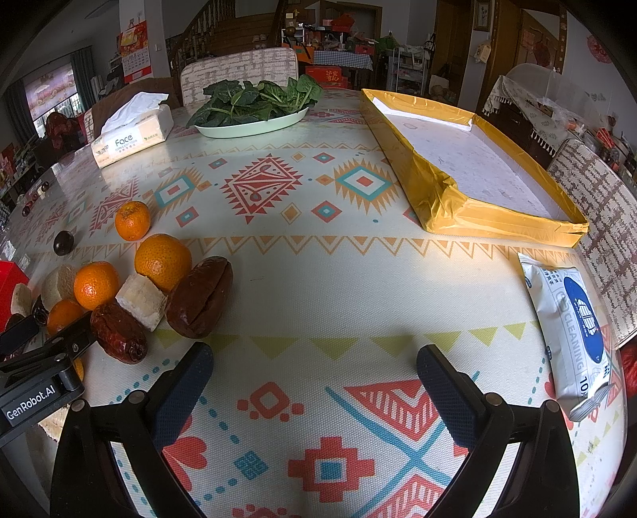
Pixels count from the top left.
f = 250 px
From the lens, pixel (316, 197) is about 7.4 in away.
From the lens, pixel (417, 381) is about 4.1 in away.
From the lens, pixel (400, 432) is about 3.6 in away.
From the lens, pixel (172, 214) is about 7.1 in away.
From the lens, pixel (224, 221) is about 6.8 in away.
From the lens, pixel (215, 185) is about 8.0 in away.
